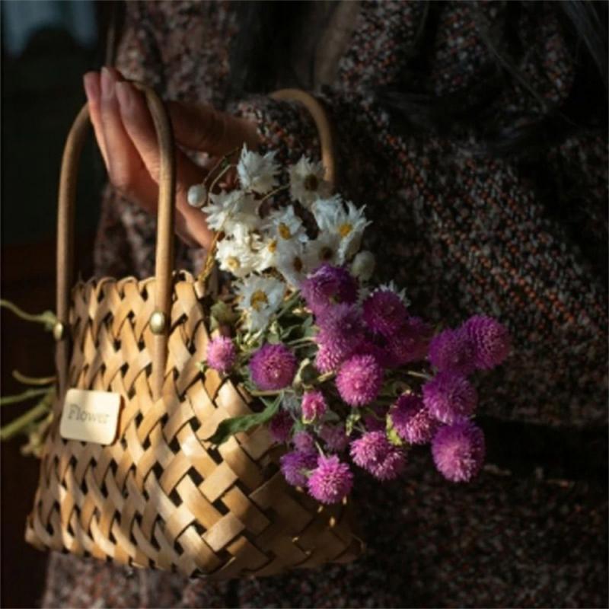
the label tag on basket located at column 90, row 416 z-depth - 40.0 inches.
true distance the label tag on basket located at column 90, row 416 to the woven basket located at column 167, row 425 - 2.8 inches.
the basket handle located at column 161, row 237 maximum length - 7.7 inches.
the woven basket located at column 167, row 425 longest dimension - 11.6 inches.
the label tag on basket located at column 90, row 416 span across - 1.4 inches.
